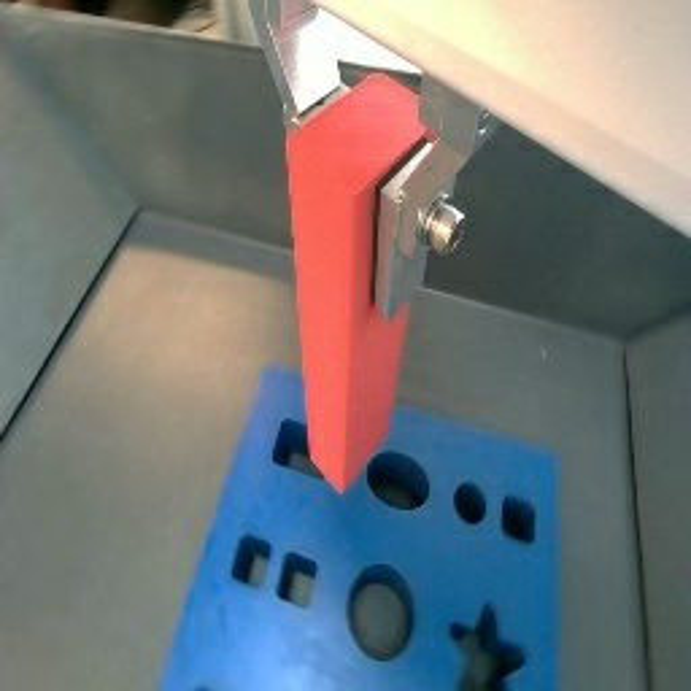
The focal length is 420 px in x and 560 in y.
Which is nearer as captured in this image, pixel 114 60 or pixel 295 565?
pixel 295 565

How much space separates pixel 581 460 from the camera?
356mm

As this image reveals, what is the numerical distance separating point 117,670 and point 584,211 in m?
0.448

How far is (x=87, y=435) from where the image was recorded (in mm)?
376

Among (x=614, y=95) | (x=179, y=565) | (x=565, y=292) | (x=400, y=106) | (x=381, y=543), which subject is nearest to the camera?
(x=614, y=95)

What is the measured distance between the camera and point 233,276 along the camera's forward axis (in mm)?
451

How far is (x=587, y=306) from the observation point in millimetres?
395

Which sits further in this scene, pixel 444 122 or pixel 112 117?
pixel 112 117

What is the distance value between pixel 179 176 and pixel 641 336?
47.7 centimetres

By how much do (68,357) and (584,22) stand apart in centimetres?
46.4

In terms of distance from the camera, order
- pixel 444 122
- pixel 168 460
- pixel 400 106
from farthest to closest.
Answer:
pixel 168 460 > pixel 400 106 > pixel 444 122

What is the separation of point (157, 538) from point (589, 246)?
0.406m

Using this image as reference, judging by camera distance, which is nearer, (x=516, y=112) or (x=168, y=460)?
(x=516, y=112)

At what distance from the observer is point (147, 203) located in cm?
49.1

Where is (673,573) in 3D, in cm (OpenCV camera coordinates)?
(23.8, 12.2, 29.7)

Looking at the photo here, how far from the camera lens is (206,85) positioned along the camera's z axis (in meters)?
0.387

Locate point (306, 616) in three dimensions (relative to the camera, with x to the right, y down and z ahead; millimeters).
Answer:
(-20, 129, 265)

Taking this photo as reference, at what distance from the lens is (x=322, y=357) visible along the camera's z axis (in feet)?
0.521

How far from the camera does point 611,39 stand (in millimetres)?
60

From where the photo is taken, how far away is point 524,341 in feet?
1.339

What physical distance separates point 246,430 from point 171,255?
22.3 cm

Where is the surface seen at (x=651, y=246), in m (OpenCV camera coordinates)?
(0.260, -0.061, 0.345)

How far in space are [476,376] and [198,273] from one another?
297 mm
